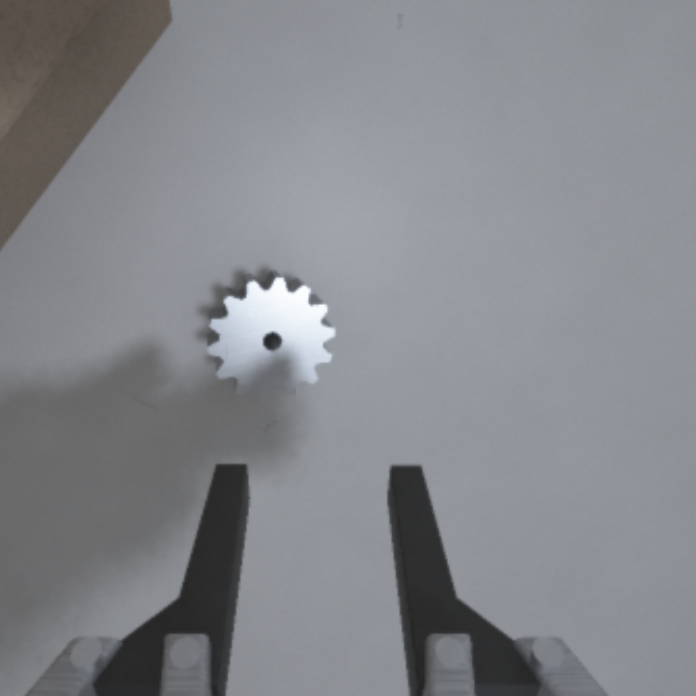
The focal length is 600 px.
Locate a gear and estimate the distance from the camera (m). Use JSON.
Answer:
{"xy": [276, 353], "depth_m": 0.194}

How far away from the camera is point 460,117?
201 mm

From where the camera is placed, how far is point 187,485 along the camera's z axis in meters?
0.216

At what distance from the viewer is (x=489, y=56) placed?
0.197 meters

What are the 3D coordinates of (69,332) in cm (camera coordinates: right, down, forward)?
(-9.0, -0.5, 19.0)

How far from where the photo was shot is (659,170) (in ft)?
0.740

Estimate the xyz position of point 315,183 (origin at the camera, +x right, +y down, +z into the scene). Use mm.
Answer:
(-11, -55, 195)

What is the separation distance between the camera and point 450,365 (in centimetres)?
22.8

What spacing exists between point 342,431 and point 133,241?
0.330 ft

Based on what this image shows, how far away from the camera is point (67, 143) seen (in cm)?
15.8

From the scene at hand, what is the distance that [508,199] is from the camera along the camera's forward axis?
0.214 metres

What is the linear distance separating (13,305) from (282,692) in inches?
7.25

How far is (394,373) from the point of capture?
22.3 cm
